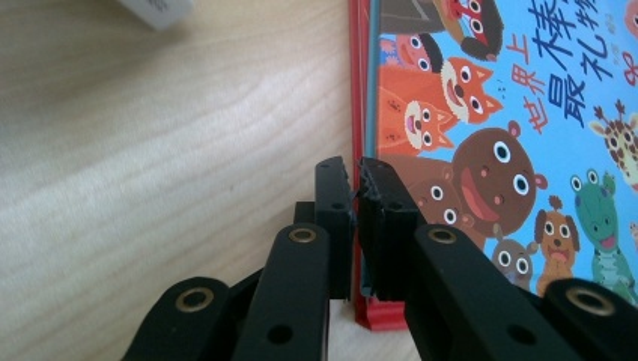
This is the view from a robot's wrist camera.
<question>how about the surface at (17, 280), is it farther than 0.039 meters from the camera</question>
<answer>Yes.</answer>
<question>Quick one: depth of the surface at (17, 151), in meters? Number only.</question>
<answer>0.091</answer>
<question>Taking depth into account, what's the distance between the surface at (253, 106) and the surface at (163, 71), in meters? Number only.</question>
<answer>0.032</answer>
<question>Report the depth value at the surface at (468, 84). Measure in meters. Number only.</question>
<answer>0.163</answer>
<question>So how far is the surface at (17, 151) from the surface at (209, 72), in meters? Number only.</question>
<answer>0.061</answer>
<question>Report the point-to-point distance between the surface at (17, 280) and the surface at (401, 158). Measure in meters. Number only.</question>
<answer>0.125</answer>
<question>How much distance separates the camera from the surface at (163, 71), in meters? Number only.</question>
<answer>0.111</answer>
